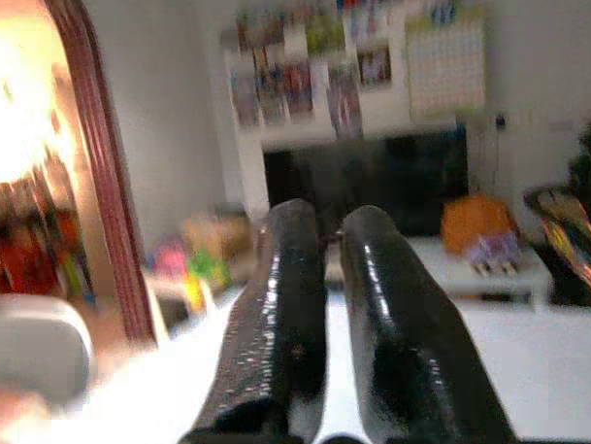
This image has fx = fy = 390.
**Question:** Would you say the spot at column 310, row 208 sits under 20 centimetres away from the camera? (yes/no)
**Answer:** yes

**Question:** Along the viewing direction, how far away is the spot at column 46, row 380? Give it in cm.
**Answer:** Approximately 84.2 centimetres.

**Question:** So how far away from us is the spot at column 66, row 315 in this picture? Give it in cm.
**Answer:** Looks like 84.6 centimetres.

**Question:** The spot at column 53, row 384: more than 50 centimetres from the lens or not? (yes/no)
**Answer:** yes

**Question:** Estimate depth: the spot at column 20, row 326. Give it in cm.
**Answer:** Its depth is about 88.5 centimetres.

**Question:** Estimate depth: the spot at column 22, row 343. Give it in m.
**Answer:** About 0.875 metres from the camera.

